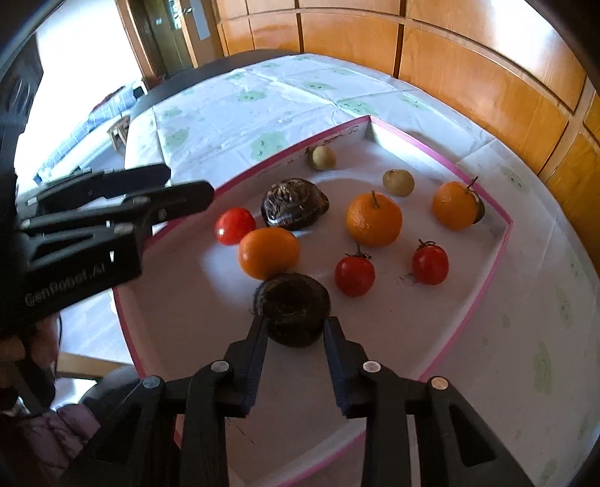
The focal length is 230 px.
<question>More than 24 cm between the camera and pixel <306, 318>? (Y/N)</question>
<answer>N</answer>
<question>Which is more close to camera, pixel <206, 241> or the smooth orange near <268, 253>?</question>
<answer>The smooth orange near <268, 253></answer>
<question>is pixel <486, 197> behind pixel <448, 100> depth-wise
(Y/N)</question>
<answer>N</answer>
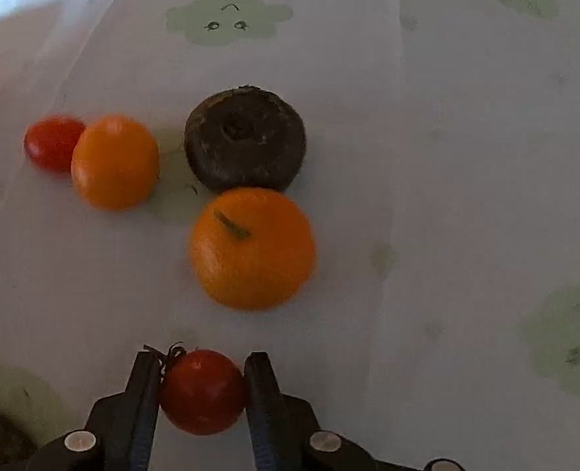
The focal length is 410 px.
<question>More than 9 cm between the camera and pixel <248, 134>? (Y/N)</question>
<answer>Y</answer>
<question>Which is more close to camera, the small red tomato near <204, 393> or pixel <143, 18>?</question>
<answer>The small red tomato near <204, 393></answer>
<question>is pixel <104, 420> behind pixel <66, 39> depth-wise
(Y/N)</question>
<answer>N</answer>
